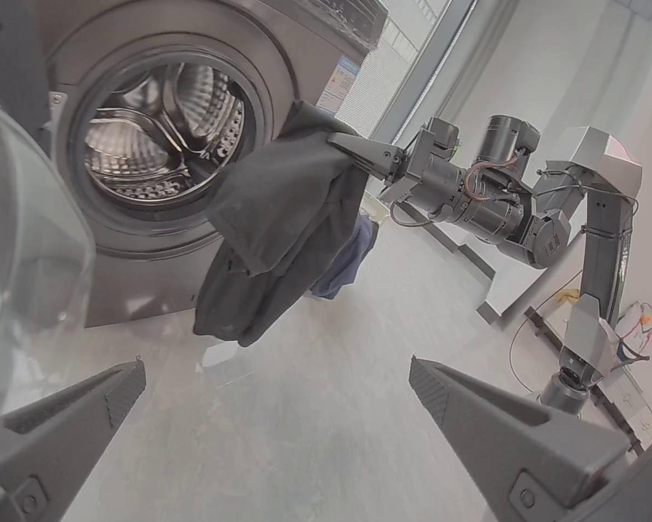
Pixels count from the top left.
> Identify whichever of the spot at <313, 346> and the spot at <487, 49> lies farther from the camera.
the spot at <487, 49>
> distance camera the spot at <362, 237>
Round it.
around 88 centimetres
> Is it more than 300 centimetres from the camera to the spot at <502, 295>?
no
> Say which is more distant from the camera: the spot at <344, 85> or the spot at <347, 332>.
the spot at <347, 332>
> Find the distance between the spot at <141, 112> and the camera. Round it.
around 50 centimetres
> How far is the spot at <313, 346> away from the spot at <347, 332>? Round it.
around 18 centimetres
